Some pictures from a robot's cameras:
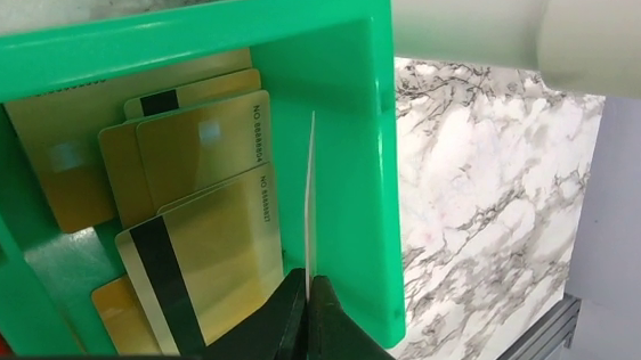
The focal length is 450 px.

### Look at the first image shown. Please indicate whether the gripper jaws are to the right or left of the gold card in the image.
right

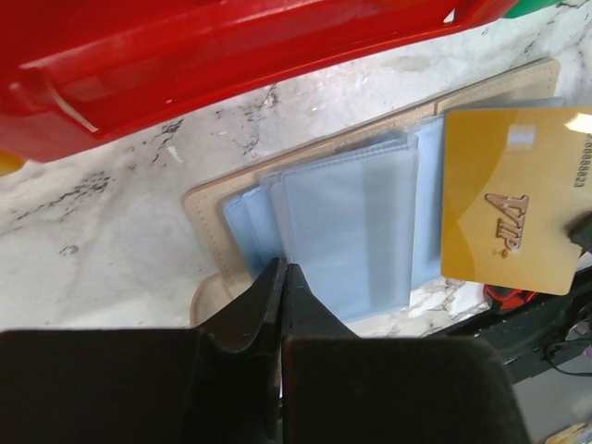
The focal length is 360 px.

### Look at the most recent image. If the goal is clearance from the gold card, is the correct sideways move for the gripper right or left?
left

